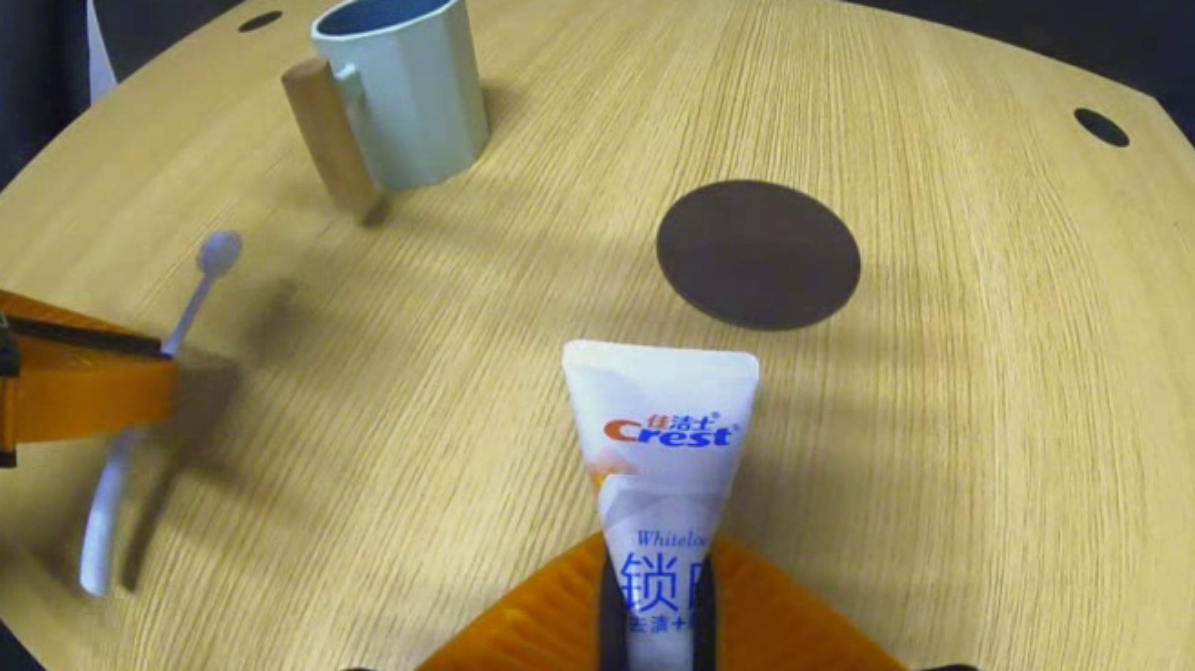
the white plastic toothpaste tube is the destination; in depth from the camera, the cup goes closer
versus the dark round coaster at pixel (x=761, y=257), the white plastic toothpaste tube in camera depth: closer
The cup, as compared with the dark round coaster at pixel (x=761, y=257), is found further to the left in the image.
